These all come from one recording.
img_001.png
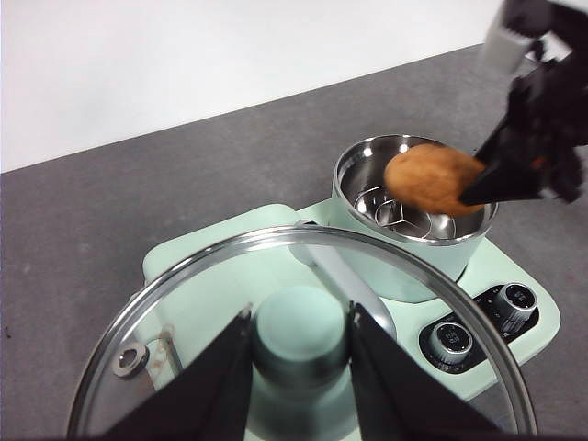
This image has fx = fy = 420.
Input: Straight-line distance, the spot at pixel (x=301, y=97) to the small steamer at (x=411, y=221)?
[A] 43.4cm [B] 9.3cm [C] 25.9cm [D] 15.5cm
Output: A
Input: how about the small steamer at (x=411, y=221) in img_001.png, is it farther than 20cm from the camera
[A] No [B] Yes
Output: B
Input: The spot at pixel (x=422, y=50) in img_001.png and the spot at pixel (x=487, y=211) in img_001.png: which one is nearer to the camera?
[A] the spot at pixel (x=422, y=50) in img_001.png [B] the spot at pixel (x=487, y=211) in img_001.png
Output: B
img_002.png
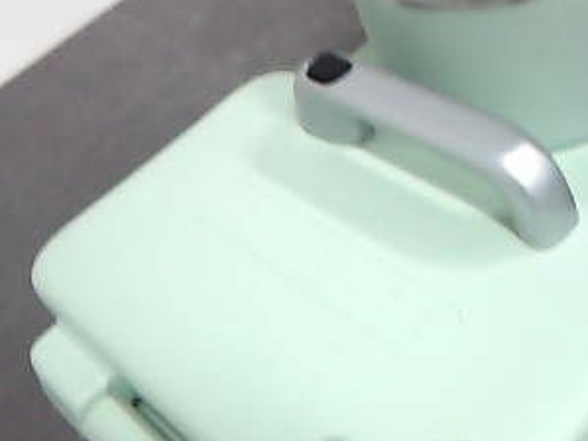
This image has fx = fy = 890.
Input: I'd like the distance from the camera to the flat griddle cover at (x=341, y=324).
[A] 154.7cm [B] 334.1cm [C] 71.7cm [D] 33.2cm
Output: D
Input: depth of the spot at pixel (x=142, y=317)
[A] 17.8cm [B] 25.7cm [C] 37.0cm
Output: C
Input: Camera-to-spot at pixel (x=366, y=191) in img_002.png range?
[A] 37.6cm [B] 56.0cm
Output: A
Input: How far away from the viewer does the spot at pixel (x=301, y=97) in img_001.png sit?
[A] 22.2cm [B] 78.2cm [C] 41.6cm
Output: B
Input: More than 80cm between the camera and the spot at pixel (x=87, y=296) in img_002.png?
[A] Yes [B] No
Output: B
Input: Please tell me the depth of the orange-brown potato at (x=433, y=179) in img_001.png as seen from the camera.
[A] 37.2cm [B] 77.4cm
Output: A
